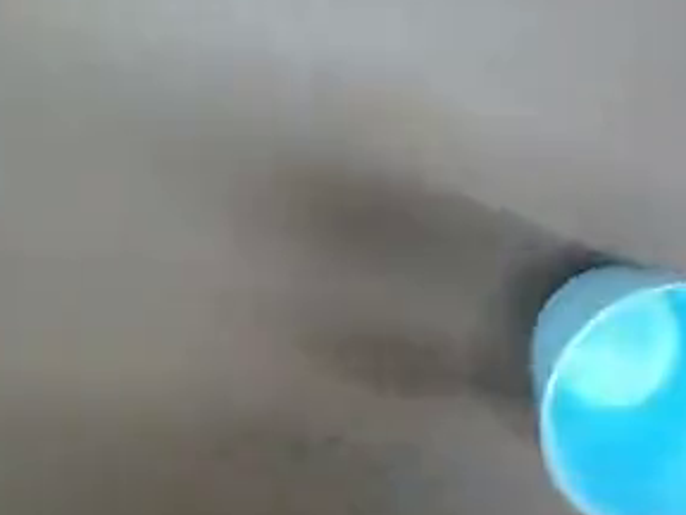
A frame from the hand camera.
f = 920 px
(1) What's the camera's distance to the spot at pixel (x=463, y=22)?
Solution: 31.6 cm
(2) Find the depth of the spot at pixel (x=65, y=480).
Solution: 34.8 cm
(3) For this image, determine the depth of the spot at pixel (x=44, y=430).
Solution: 34.4 cm
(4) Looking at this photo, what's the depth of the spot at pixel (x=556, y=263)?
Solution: 32.9 cm
